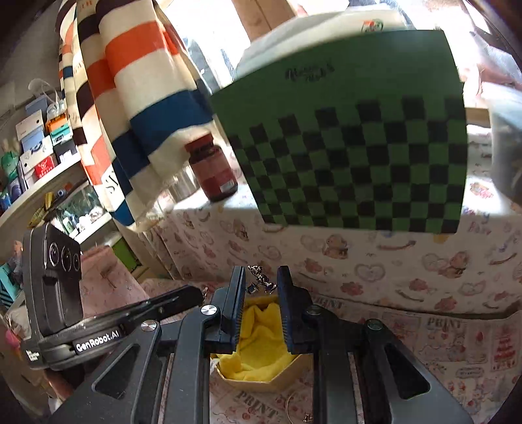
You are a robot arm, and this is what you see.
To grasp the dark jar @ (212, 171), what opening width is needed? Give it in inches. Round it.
2 inches
